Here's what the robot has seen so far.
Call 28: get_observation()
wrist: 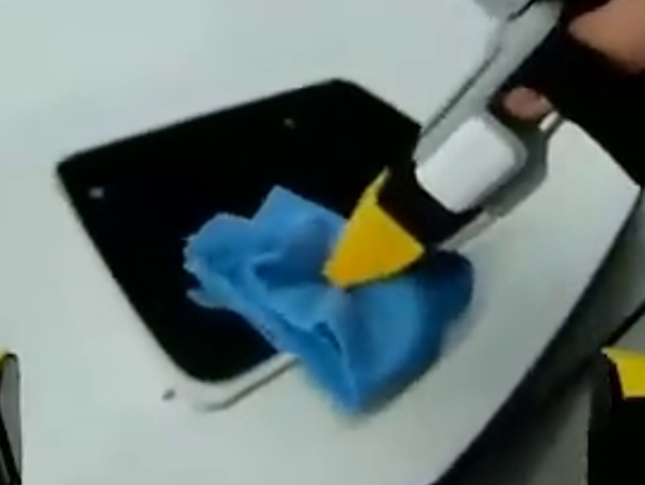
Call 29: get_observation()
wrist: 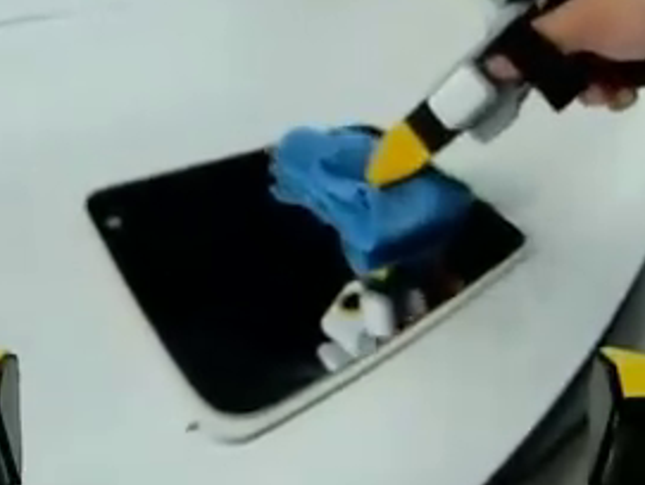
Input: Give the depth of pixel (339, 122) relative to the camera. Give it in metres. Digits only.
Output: 0.392
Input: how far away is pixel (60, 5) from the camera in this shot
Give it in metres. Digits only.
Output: 0.496
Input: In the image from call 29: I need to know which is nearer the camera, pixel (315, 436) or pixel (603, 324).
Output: pixel (315, 436)
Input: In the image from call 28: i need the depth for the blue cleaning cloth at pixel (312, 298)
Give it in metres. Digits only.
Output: 0.203
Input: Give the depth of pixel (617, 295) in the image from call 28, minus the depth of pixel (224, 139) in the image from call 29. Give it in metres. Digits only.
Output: -0.077
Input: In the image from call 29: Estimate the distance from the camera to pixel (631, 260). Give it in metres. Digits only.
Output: 0.324
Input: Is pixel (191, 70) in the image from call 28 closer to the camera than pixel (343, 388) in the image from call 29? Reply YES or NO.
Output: NO
